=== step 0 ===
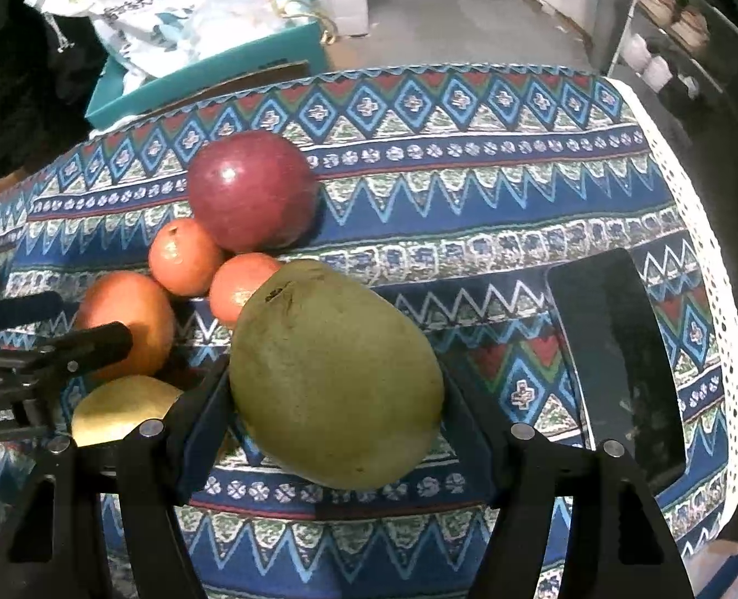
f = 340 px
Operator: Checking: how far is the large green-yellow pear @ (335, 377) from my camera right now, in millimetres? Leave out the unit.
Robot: 81
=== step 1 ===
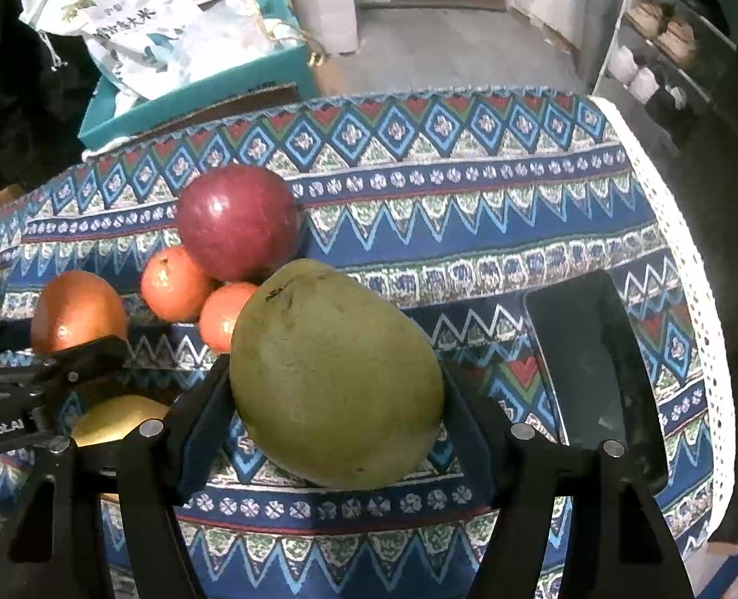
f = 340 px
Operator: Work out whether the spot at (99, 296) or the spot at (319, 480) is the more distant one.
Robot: spot at (99, 296)
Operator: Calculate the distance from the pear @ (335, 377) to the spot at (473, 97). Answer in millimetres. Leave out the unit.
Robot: 258
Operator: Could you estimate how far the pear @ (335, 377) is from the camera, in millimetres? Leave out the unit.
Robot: 80
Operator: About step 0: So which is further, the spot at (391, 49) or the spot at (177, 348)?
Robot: spot at (391, 49)
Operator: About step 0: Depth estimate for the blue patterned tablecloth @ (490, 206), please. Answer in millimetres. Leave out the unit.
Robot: 206
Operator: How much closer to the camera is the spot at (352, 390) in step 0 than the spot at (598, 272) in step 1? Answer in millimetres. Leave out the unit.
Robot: 110
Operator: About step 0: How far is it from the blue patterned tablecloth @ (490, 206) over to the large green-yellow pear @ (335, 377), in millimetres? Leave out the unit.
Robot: 171
